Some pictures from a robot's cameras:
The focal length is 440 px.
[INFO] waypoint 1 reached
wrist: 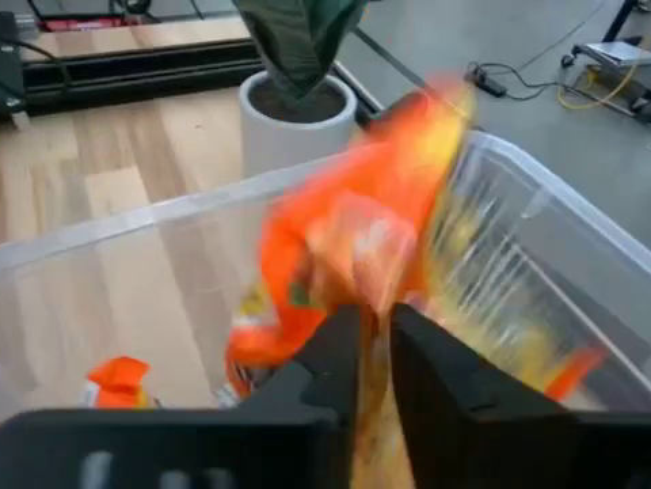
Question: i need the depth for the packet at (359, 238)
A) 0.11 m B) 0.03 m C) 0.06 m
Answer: A)

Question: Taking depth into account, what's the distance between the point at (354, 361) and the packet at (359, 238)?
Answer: 0.04 m.

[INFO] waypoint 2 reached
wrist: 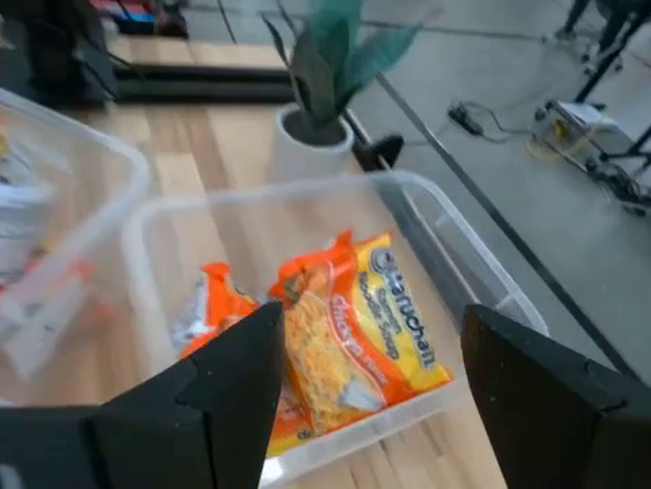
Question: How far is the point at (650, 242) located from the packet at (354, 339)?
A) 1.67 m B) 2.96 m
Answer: B)

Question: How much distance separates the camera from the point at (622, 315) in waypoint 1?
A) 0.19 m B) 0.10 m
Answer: A)

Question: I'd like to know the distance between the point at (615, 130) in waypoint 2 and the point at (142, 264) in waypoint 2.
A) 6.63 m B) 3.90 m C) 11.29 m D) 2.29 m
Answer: B)

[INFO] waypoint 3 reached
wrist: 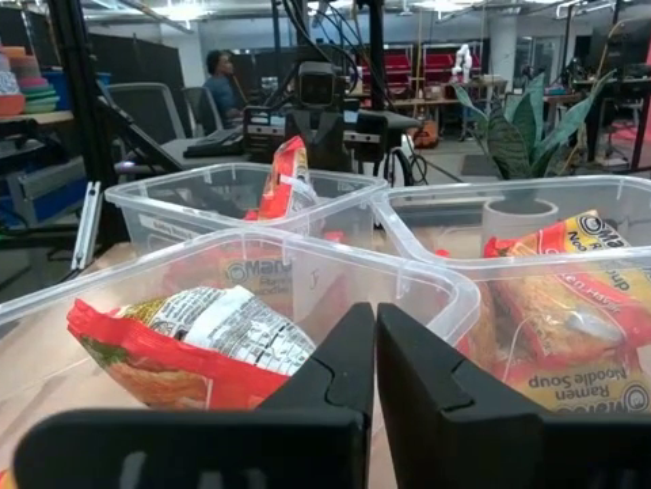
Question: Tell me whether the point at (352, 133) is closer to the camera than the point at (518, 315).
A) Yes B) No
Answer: B)

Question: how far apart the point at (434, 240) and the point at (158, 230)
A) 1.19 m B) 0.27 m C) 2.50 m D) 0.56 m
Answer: B)

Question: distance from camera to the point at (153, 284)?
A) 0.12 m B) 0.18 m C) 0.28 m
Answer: C)

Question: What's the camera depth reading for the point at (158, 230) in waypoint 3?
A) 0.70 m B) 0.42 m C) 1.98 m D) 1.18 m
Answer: B)

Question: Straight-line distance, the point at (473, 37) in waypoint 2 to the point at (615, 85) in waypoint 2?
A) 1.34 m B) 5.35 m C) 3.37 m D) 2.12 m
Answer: A)

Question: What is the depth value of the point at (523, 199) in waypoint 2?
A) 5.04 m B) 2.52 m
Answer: B)

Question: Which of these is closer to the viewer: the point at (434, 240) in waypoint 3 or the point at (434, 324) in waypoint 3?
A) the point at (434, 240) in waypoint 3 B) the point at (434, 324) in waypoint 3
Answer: B)

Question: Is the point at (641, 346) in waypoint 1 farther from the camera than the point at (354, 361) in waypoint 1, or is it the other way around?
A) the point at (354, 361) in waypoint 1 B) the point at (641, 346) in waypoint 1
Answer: B)

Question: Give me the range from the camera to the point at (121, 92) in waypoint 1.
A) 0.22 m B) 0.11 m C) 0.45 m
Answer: C)

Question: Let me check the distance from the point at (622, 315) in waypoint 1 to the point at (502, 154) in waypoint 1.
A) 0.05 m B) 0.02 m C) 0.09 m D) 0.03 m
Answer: C)

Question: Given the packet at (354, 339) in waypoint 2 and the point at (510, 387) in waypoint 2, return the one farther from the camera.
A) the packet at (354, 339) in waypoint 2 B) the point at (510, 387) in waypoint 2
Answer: A)

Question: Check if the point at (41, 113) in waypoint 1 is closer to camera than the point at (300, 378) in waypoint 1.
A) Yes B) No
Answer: B)

